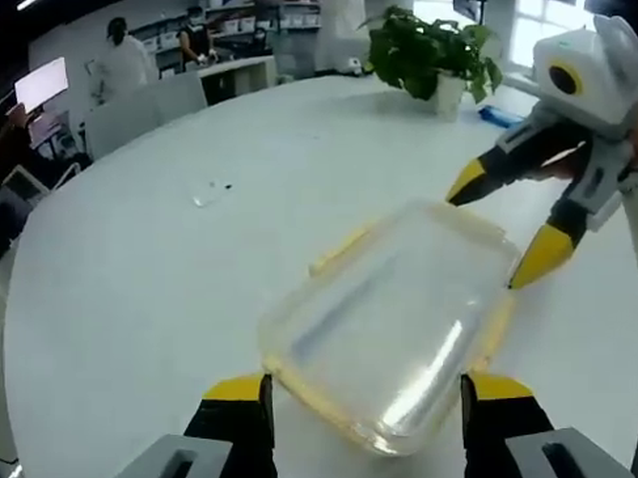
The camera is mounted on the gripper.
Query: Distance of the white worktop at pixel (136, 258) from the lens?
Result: 29.4 cm
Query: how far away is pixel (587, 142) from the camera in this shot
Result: 11.9 cm
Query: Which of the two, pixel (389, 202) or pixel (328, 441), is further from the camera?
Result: Pixel (389, 202)
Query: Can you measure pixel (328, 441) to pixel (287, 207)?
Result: 26.2 cm
